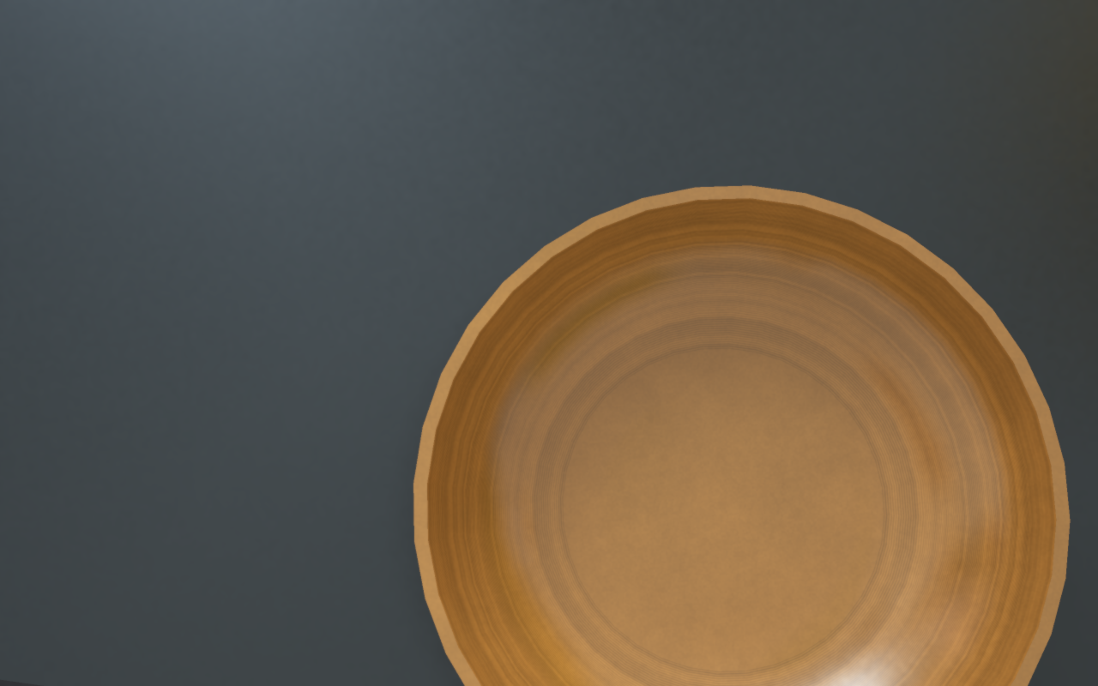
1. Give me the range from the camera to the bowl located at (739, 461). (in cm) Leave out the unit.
30.5
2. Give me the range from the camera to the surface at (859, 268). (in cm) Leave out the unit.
29.5
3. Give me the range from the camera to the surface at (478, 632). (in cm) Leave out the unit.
28.0
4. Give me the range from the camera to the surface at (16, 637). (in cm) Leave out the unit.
30.3
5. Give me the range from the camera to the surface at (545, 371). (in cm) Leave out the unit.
30.1
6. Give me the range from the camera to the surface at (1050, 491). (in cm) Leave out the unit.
27.6
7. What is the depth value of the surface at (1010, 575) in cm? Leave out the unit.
28.2
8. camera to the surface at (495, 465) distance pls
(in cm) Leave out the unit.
29.6
